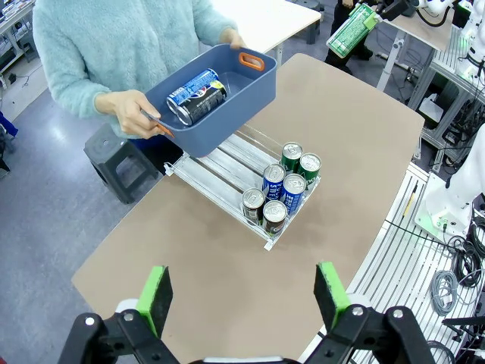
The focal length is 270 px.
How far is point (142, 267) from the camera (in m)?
0.663
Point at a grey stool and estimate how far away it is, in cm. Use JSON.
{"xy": [107, 149], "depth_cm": 145.3}
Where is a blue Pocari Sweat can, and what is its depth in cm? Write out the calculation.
Position in the image: (273, 176)
Edges: (263, 180), (283, 184)
Size in pixels = √((283 - 263)² + (184 - 180)²) = 20 px
True size ≈ 4.7 cm
Distance = focal length × true size / size in pixels = 270 × 4.7 / 20 = 63.5 cm
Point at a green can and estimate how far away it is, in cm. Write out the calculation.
Position in the image: (292, 153)
Edges: (282, 156), (300, 159)
Size in pixels = √((300 - 282)² + (159 - 156)²) = 18 px
True size ≈ 4.3 cm
Distance = focal length × true size / size in pixels = 270 × 4.3 / 18 = 64.5 cm
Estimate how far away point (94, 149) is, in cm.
146.4
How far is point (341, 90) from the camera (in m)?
0.934
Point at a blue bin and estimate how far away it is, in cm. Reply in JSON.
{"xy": [239, 70], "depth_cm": 72.7}
